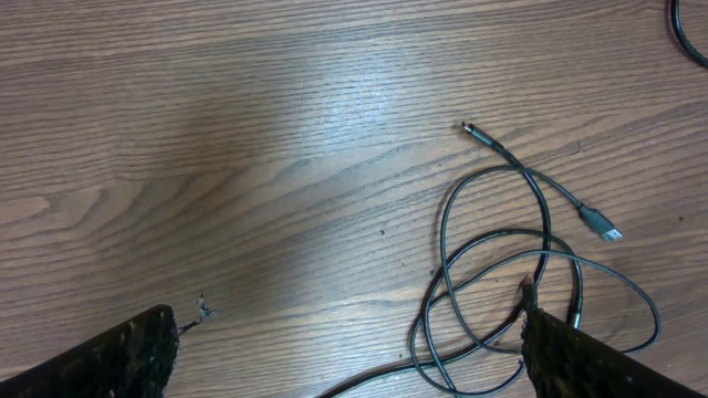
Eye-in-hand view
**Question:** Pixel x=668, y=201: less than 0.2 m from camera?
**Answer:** nope

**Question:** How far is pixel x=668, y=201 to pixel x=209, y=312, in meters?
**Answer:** 0.42 m

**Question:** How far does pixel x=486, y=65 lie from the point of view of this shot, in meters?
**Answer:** 0.29 m

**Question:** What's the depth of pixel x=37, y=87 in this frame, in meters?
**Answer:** 0.24 m

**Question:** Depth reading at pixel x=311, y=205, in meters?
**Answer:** 0.28 m

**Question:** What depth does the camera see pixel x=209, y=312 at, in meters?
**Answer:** 0.29 m

